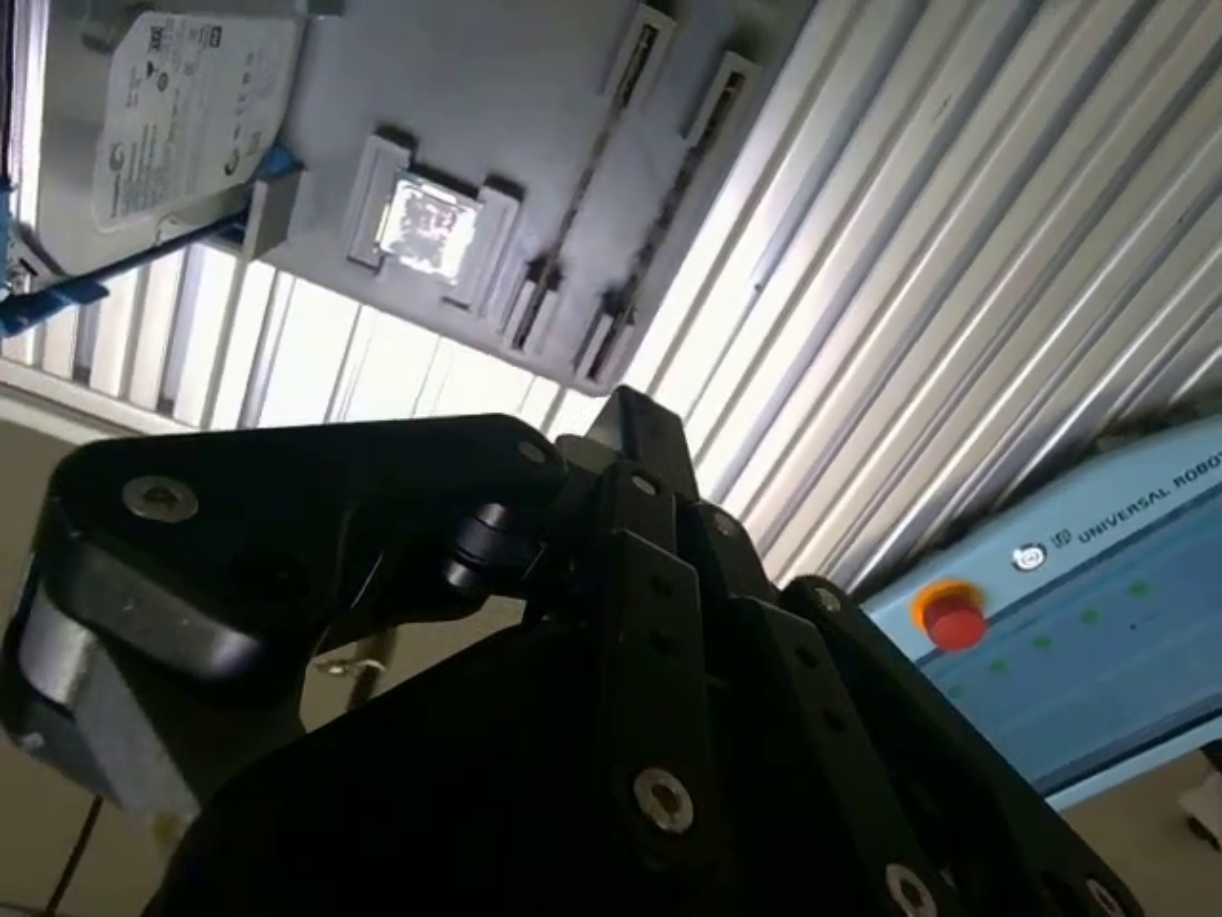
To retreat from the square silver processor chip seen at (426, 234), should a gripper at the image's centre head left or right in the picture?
right
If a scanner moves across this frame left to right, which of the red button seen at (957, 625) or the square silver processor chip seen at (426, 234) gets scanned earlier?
the square silver processor chip
